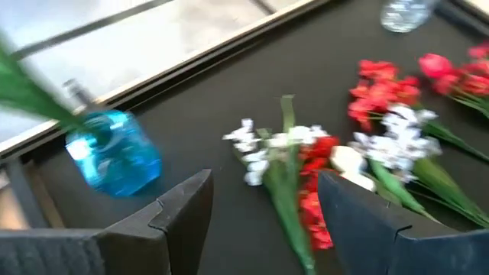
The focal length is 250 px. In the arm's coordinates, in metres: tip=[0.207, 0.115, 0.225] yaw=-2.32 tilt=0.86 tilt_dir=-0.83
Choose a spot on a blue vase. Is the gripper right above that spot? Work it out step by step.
Blue vase: at (114, 153)
Spot straight below the gripper: (239, 243)
Offset right in the image ≈ -0.136 m
Offset up in the image ≈ 0.076 m
Image right, in the arm's axes = (cos(yaw), sin(yaw)) = (cos(-2.32), sin(-2.32)) = (-0.681, -0.732)
Image up, in the arm's axes = (-sin(yaw), cos(yaw)) = (0.732, -0.681)
Move = offset right × image right + offset up × image up = -0.136 × (-0.681, -0.732) + 0.076 × (0.732, -0.681) = (0.148, 0.048) m
New position = tip + move = (0.207, 0.115) + (0.148, 0.048) = (0.355, 0.163) m
Length of the move = √(0.148² + 0.048²) = 0.156 m
Lined up (within 0.02 m)? 0.156 ≥ 0.02, so no
